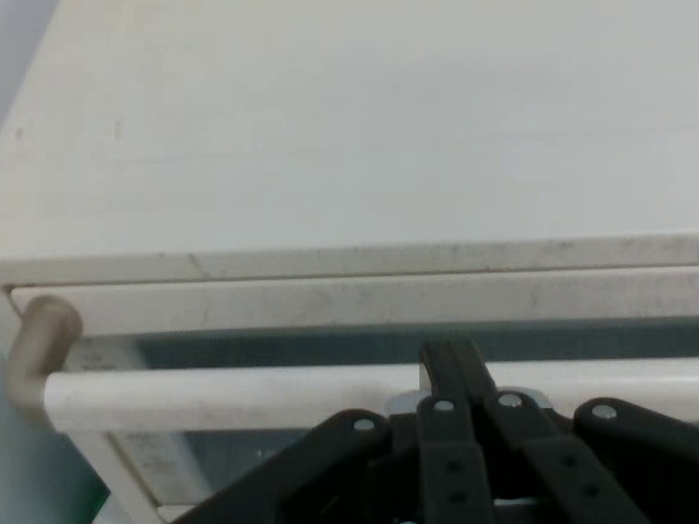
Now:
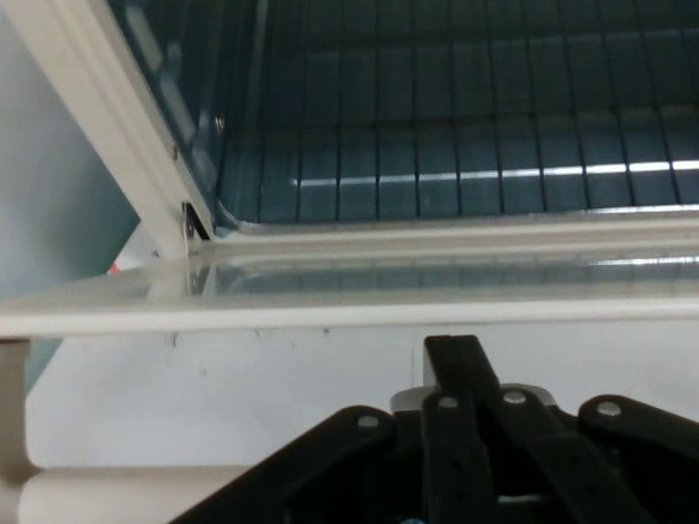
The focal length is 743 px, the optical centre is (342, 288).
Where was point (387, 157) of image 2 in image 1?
hidden
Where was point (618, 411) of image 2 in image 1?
on the gripper
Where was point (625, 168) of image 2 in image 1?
hidden
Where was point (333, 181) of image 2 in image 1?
hidden
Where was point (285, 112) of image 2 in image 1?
hidden
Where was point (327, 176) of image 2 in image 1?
hidden
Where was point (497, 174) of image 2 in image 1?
hidden
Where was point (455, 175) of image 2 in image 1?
hidden
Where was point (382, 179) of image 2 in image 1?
hidden
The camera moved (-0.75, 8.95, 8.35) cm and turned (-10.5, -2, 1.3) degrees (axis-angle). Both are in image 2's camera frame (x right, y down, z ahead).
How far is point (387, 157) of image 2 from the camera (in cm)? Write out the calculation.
Match in image 1: hidden, so can't triangulate
Depth by eye ≈ 45.0 cm
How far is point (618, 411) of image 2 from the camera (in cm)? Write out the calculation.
Match in image 1: it moves with the camera, so can't triangulate
Depth by eye ≈ 14.4 cm
